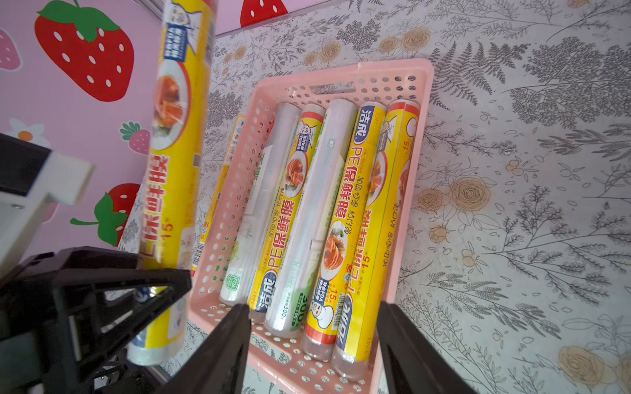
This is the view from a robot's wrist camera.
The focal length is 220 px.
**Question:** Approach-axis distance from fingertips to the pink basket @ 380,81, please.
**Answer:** 23.2 centimeters

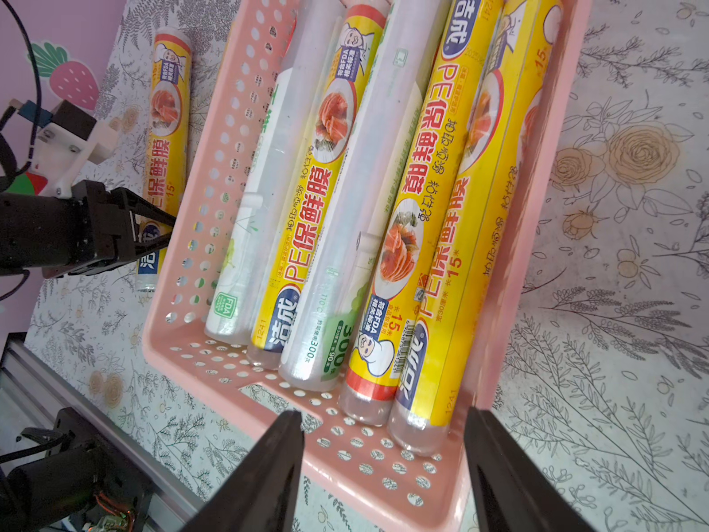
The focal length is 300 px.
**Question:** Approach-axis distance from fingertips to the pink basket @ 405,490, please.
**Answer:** 3.1 centimeters

